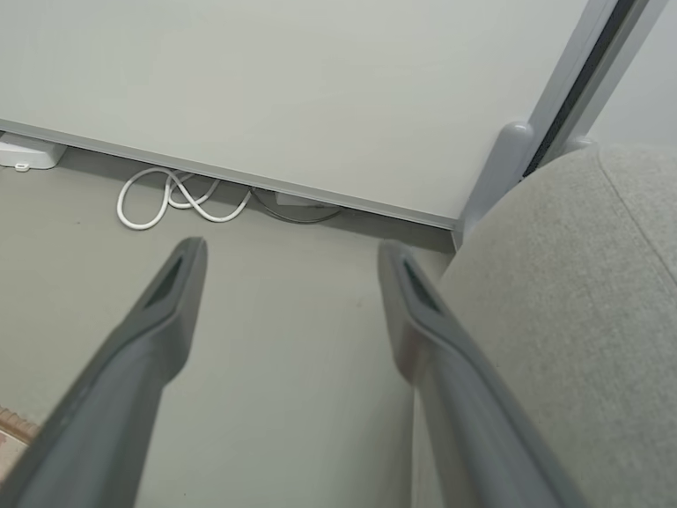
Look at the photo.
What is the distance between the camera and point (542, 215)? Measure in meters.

Maybe 0.271 meters.

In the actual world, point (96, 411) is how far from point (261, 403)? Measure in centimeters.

Straight line: 42.6 centimeters.

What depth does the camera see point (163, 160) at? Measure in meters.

Its depth is about 0.627 meters.

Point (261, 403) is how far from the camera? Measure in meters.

0.463 meters or so.

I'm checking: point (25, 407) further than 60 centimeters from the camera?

no

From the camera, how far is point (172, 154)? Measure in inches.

Roughly 24.5 inches from the viewpoint.

